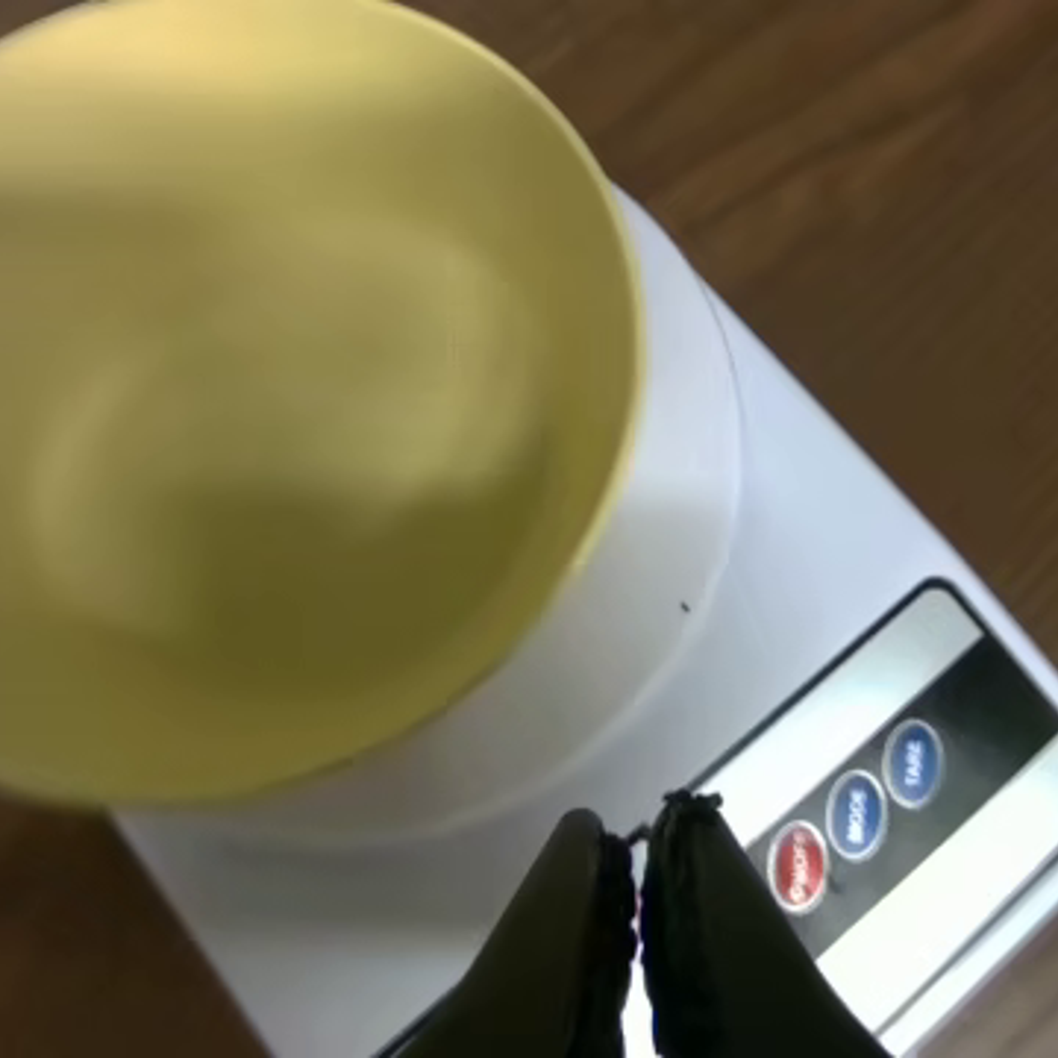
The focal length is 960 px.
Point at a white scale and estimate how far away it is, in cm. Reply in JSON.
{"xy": [774, 659], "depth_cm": 17.8}
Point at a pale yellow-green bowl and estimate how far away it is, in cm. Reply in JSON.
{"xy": [195, 368], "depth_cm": 16.7}
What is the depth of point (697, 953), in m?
0.068
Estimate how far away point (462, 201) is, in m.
0.165
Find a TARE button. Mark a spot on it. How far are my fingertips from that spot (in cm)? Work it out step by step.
Where the fingertips would meet: pixel (631, 867), depth: about 9.5 cm
TARE button: pixel (794, 862), depth: about 17.2 cm
Forward = object depth - fingertip depth = 17.2 - 9.5 = 7.7 cm
Right of the fingertips: about 2.9 cm
Down from the fingertips: about 2.6 cm
Straight-line distance = sqrt(forward^2 + right^2 + down^2) = sqrt(7.7^2 + 2.9^2 + 2.6^2) = 8.6 cm
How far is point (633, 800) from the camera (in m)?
0.170
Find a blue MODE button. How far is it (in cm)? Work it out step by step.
Pixel: (912, 753)
Opposite edges: (912, 721), (912, 809)
Size in the image = 809 - 721 = 88 px
Actual size: about 1.6 cm
Distance from the camera = focal length * actual size / size in the image = 960 * 1.6 / 88 = 17.5 cm
